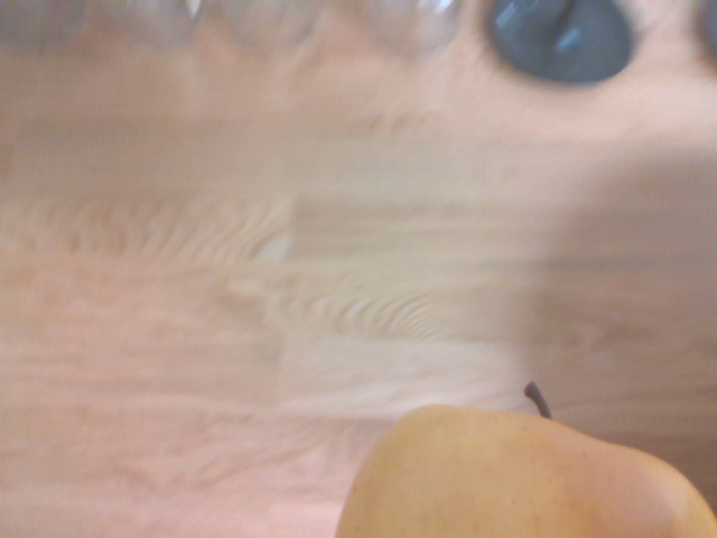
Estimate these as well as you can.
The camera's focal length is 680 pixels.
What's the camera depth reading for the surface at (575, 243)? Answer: 17.4 inches
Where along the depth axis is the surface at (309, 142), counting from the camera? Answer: 18.7 inches
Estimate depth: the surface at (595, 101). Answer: 18.6 inches
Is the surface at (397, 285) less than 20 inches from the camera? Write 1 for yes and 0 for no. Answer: 1
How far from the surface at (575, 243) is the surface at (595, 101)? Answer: 4.2 inches
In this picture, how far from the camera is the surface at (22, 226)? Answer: 18.3 inches
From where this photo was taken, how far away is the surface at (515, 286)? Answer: 17.1 inches
